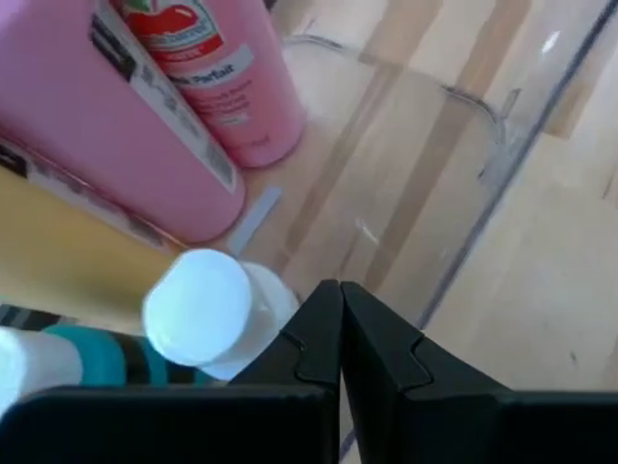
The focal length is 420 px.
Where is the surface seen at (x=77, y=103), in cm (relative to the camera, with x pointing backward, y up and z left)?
(-11.0, 3.4, 6.2)

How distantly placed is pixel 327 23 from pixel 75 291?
0.20 m

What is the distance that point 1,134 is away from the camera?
113 millimetres

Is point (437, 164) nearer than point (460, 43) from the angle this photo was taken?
Yes

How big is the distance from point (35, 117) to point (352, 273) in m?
0.14

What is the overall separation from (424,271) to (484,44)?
0.13 meters

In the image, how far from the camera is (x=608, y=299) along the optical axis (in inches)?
6.63

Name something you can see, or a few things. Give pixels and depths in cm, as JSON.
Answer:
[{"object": "teal bottle", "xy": [94, 361], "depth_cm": 12.3}, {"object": "pink bottle", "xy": [210, 77], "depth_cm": 15.2}, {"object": "white cap", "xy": [197, 306], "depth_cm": 9.5}]

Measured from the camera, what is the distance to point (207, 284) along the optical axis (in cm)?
9.6

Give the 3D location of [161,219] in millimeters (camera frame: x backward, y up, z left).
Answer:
(-183, 5, 65)

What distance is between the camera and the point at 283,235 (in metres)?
0.21

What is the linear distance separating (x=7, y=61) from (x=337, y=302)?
91 millimetres

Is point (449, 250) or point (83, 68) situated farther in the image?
point (449, 250)

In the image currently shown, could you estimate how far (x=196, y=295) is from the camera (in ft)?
0.31

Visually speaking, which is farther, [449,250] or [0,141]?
[449,250]

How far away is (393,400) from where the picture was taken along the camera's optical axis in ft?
0.20

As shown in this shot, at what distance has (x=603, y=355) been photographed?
0.16 m

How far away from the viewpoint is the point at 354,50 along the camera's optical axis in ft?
0.78
